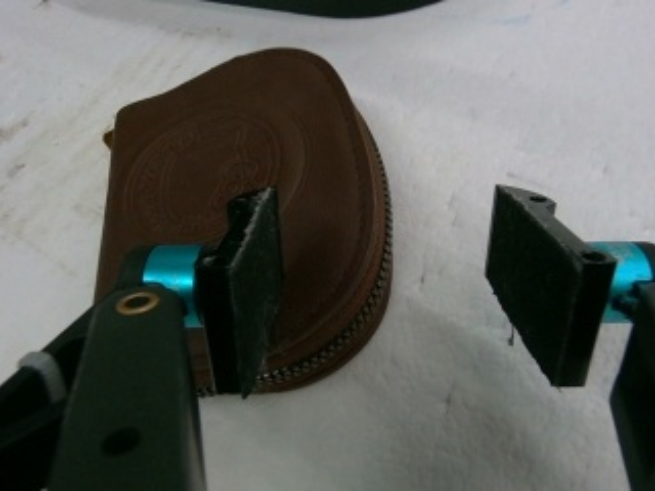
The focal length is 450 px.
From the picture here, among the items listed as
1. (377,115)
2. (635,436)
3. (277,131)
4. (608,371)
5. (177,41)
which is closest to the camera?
(635,436)

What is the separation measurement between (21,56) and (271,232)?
0.833 ft

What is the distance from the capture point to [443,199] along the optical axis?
0.134 meters

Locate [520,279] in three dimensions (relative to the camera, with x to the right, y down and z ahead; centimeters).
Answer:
(3.7, 0.6, 8.3)

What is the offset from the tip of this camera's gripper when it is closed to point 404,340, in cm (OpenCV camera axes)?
(0.6, 1.9, 0.5)

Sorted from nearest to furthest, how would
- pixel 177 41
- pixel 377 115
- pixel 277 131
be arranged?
pixel 277 131, pixel 377 115, pixel 177 41

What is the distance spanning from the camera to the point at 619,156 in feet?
0.407

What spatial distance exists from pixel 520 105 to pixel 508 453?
0.106m

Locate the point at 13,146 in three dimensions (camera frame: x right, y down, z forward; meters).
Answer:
(-0.147, -0.047, 0.215)

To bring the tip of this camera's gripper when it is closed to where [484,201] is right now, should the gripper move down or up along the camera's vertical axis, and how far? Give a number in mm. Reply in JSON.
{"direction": "up", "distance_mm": 19}

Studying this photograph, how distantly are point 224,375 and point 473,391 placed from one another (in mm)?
62

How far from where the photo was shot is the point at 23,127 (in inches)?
8.65

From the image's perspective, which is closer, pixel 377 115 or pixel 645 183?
pixel 645 183

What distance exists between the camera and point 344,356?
0.114 meters

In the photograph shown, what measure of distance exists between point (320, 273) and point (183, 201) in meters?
0.048

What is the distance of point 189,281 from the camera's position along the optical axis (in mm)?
78

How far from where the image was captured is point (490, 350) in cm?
10.9

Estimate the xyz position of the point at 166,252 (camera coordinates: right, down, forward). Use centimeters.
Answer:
(-3.0, 0.1, 8.6)

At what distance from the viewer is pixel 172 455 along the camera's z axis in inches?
1.87

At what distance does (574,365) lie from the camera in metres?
0.071

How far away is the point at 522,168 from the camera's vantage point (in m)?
0.131

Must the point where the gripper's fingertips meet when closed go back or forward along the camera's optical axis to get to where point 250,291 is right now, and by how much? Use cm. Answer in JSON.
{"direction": "back", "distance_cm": 3.4}

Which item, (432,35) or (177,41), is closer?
(432,35)

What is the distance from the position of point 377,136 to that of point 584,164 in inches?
2.58

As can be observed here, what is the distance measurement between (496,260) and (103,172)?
6.34 inches

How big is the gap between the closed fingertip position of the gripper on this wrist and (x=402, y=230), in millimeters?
25

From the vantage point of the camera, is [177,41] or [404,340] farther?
[177,41]
